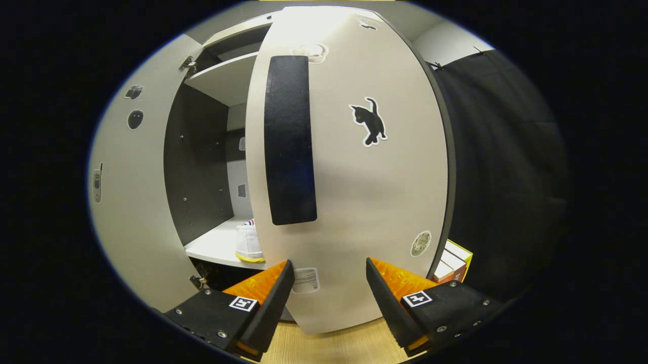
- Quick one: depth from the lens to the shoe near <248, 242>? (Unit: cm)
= 21.4
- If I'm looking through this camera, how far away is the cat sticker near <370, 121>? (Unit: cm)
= 15.2
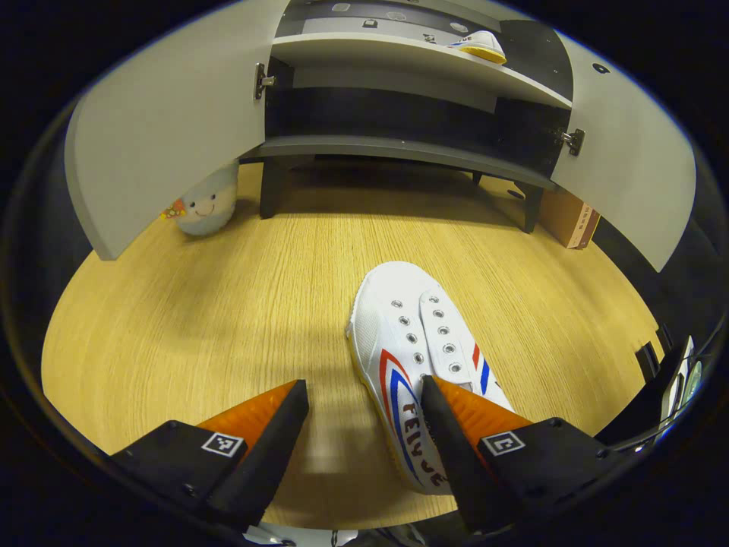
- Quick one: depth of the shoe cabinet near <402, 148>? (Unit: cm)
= 28.1
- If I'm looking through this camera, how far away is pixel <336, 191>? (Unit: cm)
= 44.8
